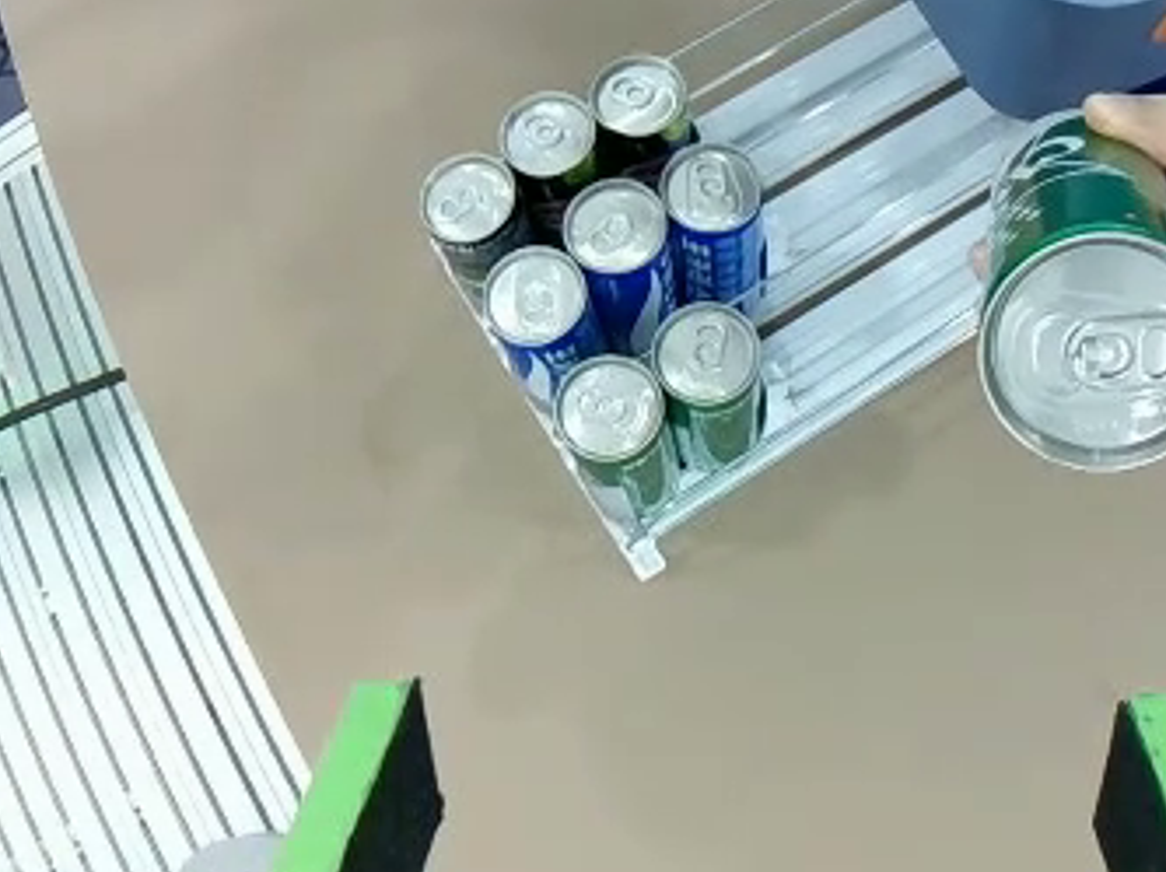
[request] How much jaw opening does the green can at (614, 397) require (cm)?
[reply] 4.6 centimeters
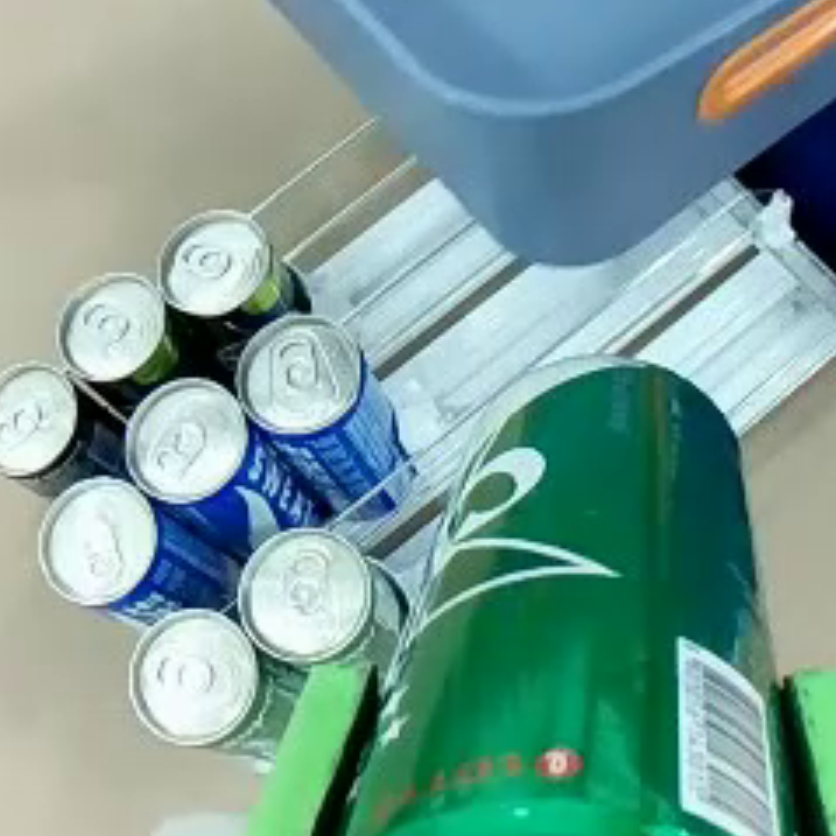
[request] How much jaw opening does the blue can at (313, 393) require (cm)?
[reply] 4.8 centimeters
